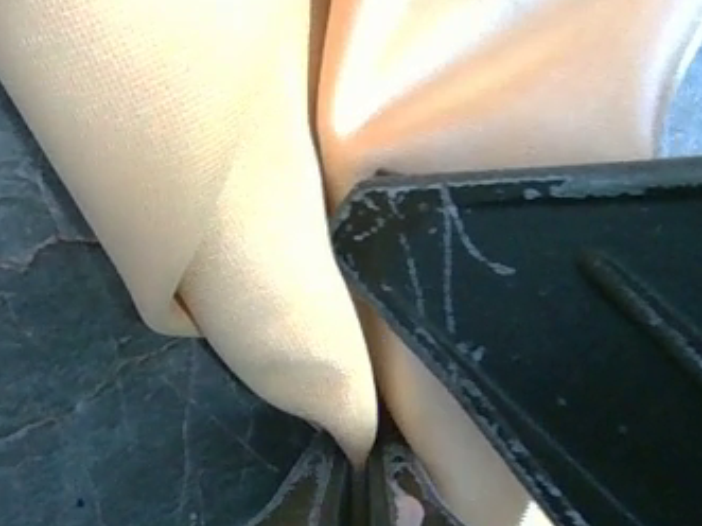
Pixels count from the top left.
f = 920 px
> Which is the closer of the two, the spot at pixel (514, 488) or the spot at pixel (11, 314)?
The spot at pixel (11, 314).
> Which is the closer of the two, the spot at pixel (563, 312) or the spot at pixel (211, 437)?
The spot at pixel (563, 312).
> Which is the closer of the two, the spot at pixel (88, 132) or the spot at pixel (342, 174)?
The spot at pixel (88, 132).
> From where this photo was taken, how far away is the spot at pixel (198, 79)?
Approximately 109 millimeters.
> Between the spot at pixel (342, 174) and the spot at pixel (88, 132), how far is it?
Approximately 37 millimeters.
